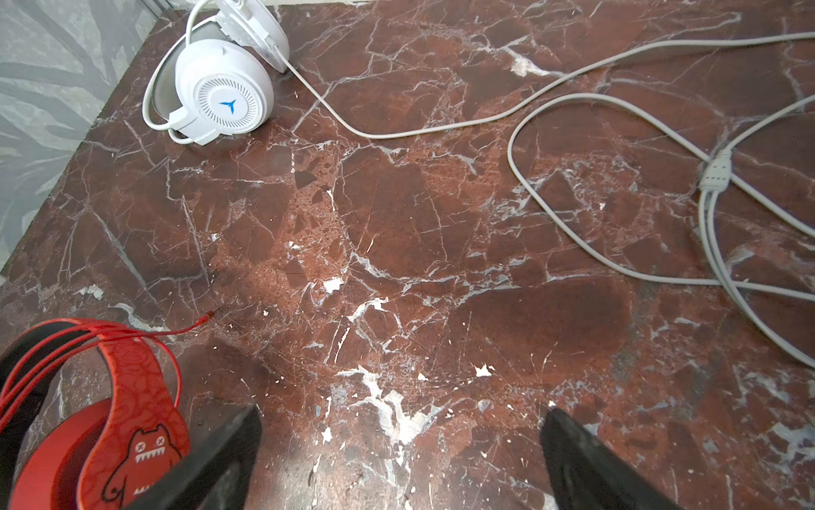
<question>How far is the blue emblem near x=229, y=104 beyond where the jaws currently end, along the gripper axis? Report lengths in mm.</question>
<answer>309mm</answer>
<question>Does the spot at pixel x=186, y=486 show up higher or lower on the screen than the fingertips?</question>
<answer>lower</answer>
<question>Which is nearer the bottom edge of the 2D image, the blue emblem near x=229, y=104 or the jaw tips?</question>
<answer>the jaw tips</answer>
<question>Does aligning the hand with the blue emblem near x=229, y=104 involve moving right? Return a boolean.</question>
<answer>false</answer>
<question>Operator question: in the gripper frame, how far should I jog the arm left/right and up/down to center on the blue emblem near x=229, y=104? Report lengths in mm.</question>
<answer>left by 188mm, up by 85mm</answer>
